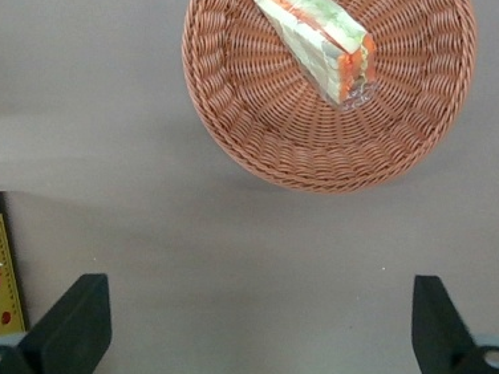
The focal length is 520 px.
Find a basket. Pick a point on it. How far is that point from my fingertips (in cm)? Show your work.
Where the fingertips would meet: pixel (265, 283), depth ≈ 16.3 cm
Basket: pixel (420, 45), depth ≈ 55.4 cm
Forward = object depth - fingertip depth = 55.4 - 16.3 = 39.1 cm
Right of the fingertips ≈ 13.7 cm
Down from the fingertips ≈ -13.1 cm
Distance = sqrt(forward^2 + right^2 + down^2) = sqrt(39.1^2 + 13.7^2 + (-13.1)^2) = 43.5 cm
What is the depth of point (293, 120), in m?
0.568
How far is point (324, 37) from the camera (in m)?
0.448
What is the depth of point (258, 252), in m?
0.618
